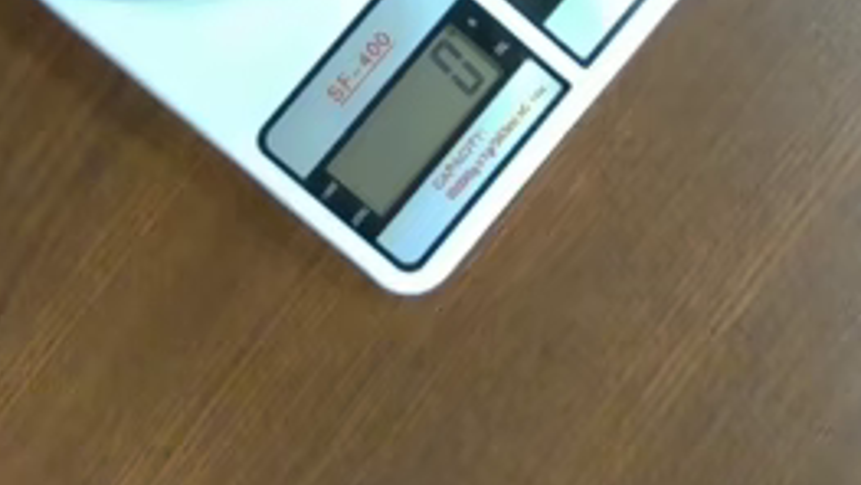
[request] How wide is the display where the fingers would close on it?
[reply] About 2.1 cm
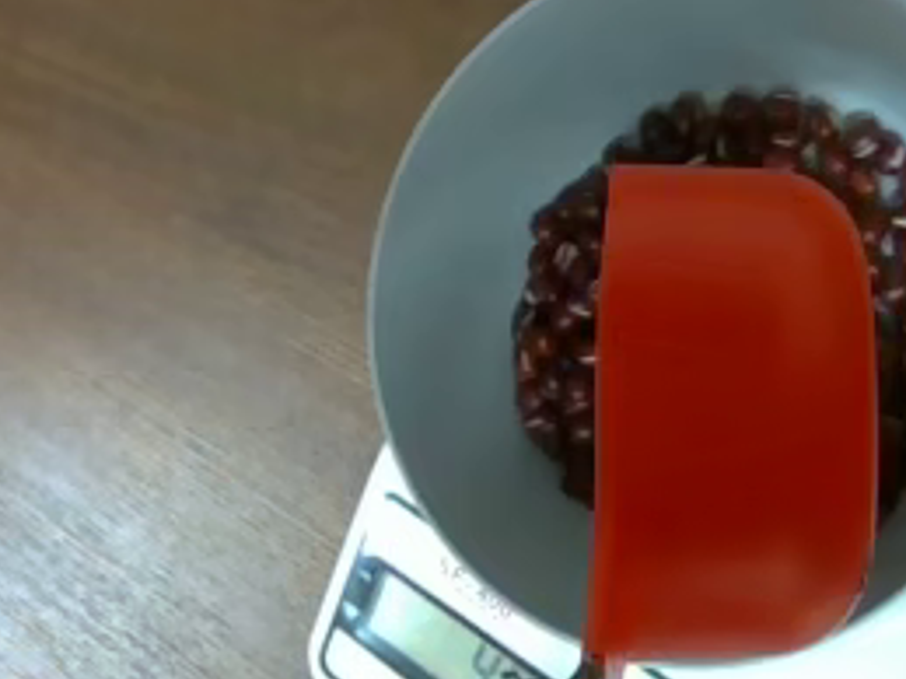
[request] How wide is the orange scoop where the fingers would close on it?
[reply] About 2.4 cm
